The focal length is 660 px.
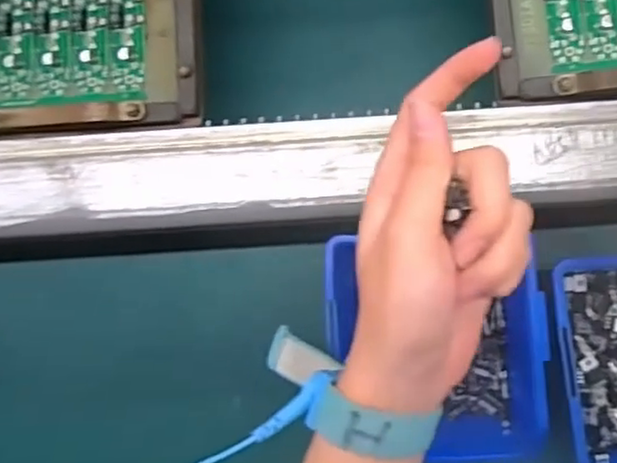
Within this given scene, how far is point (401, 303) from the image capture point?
0.779ft

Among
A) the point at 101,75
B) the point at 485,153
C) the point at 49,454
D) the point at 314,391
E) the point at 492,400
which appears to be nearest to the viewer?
the point at 485,153

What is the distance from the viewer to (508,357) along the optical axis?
41.3cm

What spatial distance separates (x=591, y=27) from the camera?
322 mm

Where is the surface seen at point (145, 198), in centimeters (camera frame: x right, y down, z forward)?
(-8.1, -1.8, 34.8)

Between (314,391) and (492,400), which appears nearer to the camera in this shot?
(314,391)

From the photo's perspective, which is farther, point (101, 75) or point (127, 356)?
point (127, 356)

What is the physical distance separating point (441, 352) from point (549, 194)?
4.39 inches

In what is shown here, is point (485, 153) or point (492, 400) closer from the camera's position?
point (485, 153)

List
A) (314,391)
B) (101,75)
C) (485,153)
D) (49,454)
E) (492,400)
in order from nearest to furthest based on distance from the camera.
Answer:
1. (485,153)
2. (314,391)
3. (101,75)
4. (492,400)
5. (49,454)

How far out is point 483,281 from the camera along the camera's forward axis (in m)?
0.249

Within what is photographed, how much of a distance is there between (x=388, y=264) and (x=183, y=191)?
0.137 metres

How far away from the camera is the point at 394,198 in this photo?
249 mm

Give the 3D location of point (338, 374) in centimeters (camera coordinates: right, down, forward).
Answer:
(1.4, 5.7, 27.1)

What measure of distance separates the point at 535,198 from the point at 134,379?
1.257ft

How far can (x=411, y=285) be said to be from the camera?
0.235 meters

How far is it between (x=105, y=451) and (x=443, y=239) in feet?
1.347

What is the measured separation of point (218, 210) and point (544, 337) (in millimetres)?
193

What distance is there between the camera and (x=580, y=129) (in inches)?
12.26

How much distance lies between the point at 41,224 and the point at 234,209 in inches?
3.92

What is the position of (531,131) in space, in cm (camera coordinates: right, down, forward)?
(11.3, -5.0, 31.6)

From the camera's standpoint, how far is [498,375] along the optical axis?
1.359ft

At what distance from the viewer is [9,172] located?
1.158 feet
